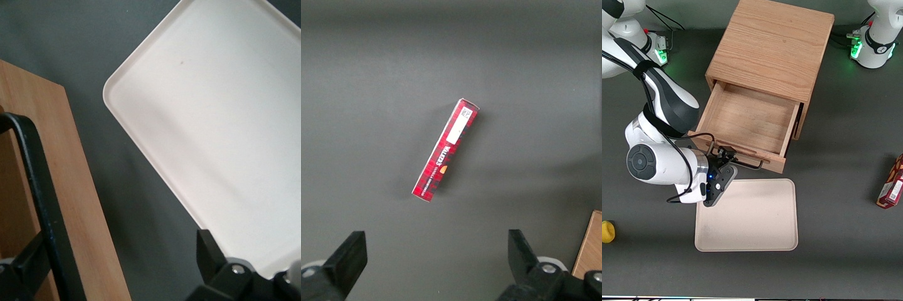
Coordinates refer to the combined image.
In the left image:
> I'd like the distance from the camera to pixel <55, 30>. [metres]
0.450 m.
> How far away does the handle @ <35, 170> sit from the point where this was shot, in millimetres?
133 mm.
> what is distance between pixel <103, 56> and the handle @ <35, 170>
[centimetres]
33.4 cm.
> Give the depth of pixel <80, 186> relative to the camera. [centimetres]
24.5 cm.
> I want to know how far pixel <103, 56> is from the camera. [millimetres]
417 mm.
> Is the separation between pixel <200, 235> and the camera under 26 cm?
Yes.
